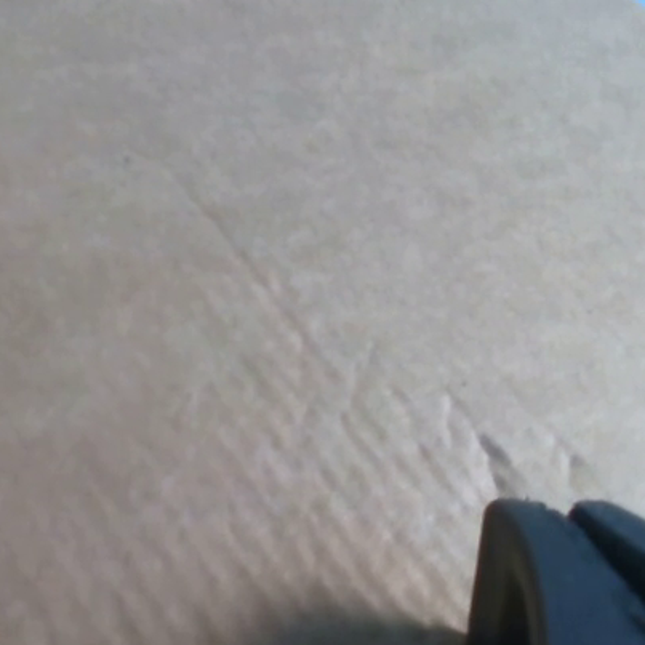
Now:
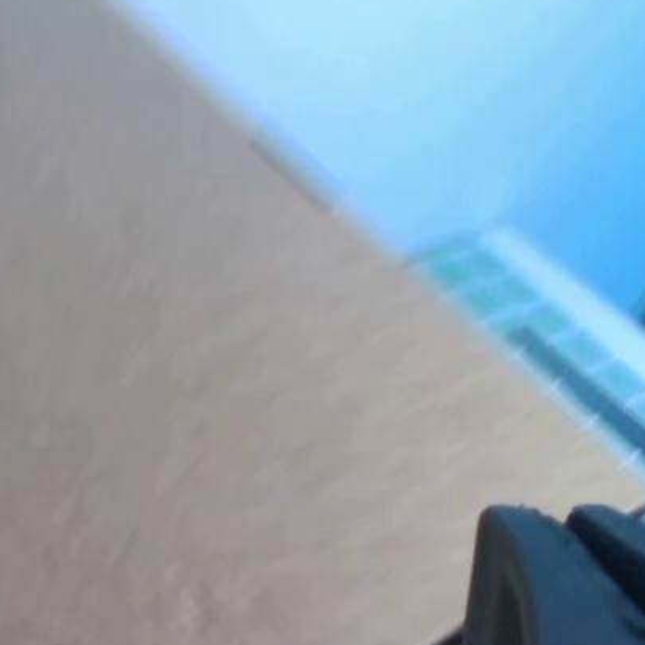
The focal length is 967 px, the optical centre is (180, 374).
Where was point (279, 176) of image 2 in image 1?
out of view
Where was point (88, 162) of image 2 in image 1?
out of view
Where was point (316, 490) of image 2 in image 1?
[620, 309]
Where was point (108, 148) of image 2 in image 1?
out of view
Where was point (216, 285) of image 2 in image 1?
[440, 1]
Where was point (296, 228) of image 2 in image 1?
out of view
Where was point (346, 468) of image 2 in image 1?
out of view
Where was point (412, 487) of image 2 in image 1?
out of view
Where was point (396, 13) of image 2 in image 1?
out of view
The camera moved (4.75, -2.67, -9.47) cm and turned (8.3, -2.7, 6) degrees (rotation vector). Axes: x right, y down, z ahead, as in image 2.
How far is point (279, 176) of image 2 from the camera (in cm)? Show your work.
Same point in image 1: out of view, so can't triangulate
Depth ≈ 36.8 cm
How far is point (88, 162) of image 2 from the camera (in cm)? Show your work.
Same point in image 1: out of view, so can't triangulate
Depth ≈ 35.2 cm
